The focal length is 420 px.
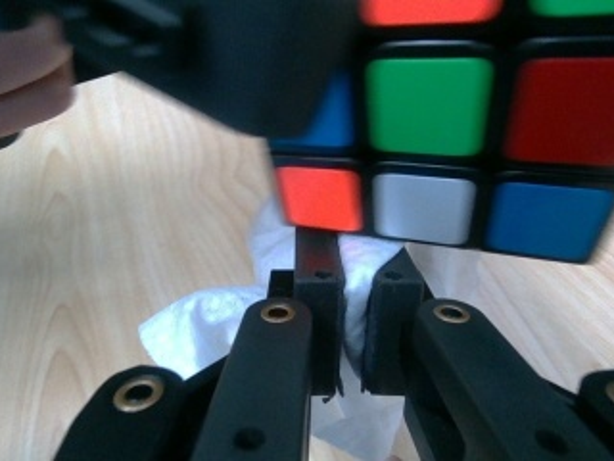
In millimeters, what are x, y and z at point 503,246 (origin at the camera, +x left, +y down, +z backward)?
(-28, 2, -59)

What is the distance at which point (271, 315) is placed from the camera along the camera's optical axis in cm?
8.7

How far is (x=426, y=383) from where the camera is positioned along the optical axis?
84 millimetres

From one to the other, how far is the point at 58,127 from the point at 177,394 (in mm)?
349

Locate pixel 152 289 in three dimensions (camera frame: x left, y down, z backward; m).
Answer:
(0.085, 0.032, -0.226)

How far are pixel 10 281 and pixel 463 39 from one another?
0.913 ft

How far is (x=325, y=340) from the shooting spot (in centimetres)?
9.3

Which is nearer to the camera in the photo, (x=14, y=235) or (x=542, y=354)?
(x=542, y=354)

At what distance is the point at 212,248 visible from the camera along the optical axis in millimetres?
241

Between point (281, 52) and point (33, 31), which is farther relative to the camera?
point (33, 31)

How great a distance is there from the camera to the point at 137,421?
6.2 centimetres

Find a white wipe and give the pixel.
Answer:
[210, 323]

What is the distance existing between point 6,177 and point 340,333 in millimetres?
318

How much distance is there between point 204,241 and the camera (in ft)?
0.804

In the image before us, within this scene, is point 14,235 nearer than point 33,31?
No

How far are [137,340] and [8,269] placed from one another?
107mm

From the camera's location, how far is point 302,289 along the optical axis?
0.297 feet

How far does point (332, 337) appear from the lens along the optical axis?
9.3 centimetres
